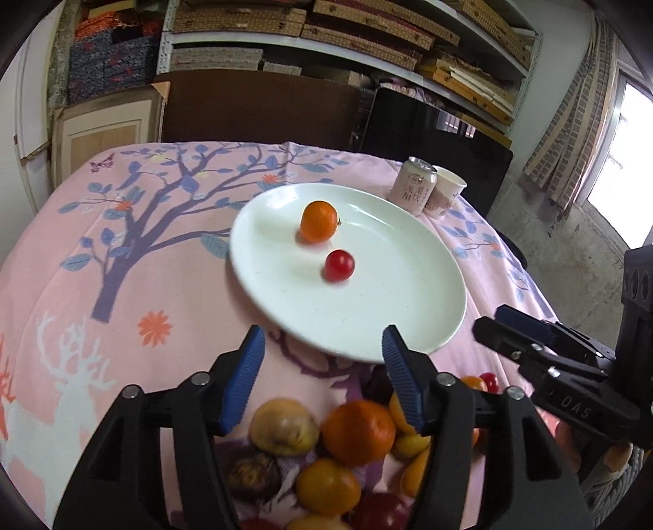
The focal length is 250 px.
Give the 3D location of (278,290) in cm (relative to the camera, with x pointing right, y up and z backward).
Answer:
(-3.9, -2.0, -22.2)

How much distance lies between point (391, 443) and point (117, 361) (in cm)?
20.9

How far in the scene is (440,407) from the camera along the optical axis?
0.212 ft

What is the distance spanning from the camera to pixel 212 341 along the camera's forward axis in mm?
179

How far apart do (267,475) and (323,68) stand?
1305 millimetres

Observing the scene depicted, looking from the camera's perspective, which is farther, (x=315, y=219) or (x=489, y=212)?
(x=489, y=212)

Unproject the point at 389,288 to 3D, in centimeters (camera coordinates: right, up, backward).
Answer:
(7.2, -2.2, -26.4)

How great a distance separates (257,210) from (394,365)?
0.223m

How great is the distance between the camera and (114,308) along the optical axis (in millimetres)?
166

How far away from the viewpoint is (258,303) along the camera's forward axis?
0.570 feet

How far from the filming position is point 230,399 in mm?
70

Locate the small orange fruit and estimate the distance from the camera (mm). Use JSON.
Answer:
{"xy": [319, 220], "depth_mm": 255}

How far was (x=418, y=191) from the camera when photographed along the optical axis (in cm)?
37.4

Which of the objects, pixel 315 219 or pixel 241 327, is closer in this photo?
pixel 241 327

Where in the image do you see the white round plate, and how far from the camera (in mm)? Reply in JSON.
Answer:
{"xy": [408, 294], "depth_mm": 266}

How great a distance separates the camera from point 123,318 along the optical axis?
0.538 ft

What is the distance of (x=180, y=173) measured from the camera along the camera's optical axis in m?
0.332

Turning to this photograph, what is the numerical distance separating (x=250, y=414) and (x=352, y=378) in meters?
0.084

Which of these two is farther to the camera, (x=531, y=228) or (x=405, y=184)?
(x=531, y=228)
